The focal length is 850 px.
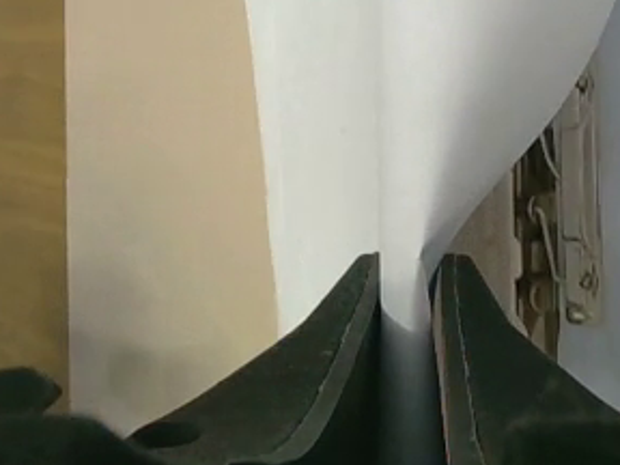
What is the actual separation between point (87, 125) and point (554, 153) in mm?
256

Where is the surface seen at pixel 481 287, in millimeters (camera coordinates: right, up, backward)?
(25, -8, -124)

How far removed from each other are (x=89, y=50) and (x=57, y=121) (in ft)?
0.151

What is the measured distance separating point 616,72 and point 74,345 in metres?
0.300

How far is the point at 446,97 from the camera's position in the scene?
15.7 centimetres

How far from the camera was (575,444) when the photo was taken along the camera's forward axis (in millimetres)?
33

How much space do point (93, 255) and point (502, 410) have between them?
1.096ft

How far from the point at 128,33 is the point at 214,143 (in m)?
0.079

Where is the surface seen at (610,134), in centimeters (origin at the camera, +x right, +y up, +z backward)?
(7.1, 2.3, -19.3)

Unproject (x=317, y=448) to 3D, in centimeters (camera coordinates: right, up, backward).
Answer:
(0.1, -1.8, -7.3)

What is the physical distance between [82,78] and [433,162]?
278 mm

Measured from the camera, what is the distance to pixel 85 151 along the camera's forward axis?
0.397 meters

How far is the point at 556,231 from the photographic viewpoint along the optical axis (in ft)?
0.647

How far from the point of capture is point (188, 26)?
1.078 ft

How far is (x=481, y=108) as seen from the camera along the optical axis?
15.4 centimetres

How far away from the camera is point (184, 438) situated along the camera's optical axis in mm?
77

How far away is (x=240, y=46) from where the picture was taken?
303mm

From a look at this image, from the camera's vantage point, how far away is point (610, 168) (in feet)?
0.634
